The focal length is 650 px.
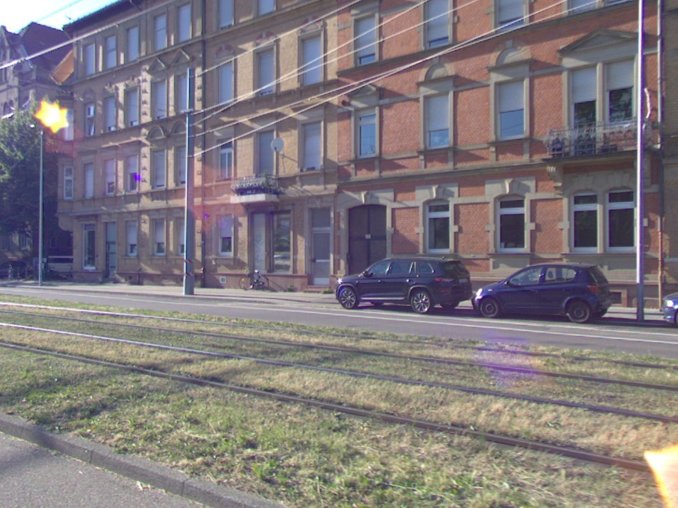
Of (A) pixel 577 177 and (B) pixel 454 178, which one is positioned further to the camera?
(B) pixel 454 178

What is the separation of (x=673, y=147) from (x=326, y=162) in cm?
1285

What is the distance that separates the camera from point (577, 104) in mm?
21847

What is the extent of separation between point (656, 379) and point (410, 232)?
17.7 m

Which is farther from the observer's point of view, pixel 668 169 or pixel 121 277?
pixel 121 277

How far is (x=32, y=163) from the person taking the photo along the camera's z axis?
41.9 meters

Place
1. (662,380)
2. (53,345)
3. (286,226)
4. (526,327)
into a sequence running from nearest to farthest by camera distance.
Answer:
(662,380), (53,345), (526,327), (286,226)

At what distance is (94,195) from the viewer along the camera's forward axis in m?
38.3

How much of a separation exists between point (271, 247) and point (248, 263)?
4.75 ft

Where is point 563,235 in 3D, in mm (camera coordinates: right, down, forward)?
(7210, -601, 21925)

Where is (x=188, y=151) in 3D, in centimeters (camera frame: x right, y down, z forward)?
(-663, -437, 2782)

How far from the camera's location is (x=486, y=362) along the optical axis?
879 centimetres

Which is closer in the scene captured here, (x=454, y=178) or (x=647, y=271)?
(x=647, y=271)

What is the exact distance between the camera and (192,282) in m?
28.0

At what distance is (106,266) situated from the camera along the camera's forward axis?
3790 cm

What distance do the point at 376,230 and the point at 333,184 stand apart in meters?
2.79

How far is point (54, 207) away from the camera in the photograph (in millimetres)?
43260

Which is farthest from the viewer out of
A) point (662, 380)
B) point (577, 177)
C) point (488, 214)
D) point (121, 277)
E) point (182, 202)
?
point (121, 277)

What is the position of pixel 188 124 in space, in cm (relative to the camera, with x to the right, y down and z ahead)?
(-661, -553, 2782)

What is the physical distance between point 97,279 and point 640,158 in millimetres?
30468

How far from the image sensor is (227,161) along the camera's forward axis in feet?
104

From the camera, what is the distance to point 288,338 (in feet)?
37.2

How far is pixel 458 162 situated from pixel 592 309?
8.49 metres
